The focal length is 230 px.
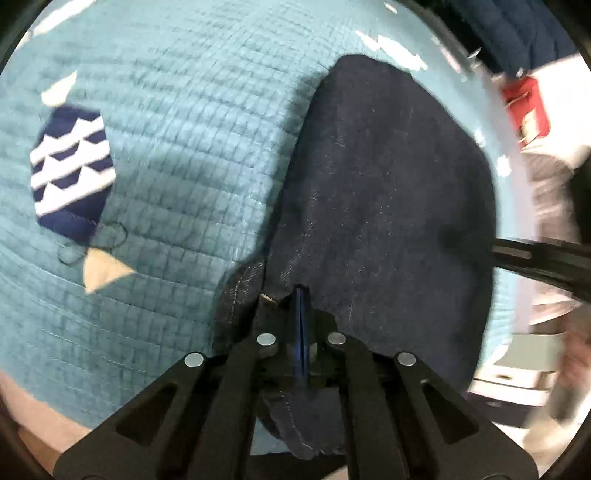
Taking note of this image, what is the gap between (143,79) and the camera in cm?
13.9

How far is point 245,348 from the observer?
0.246ft

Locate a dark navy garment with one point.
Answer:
[388,206]

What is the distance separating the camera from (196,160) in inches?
6.28

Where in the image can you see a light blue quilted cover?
(177, 140)

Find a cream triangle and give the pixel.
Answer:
(103, 269)

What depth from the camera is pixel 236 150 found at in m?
0.174

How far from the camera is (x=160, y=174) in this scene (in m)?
0.147
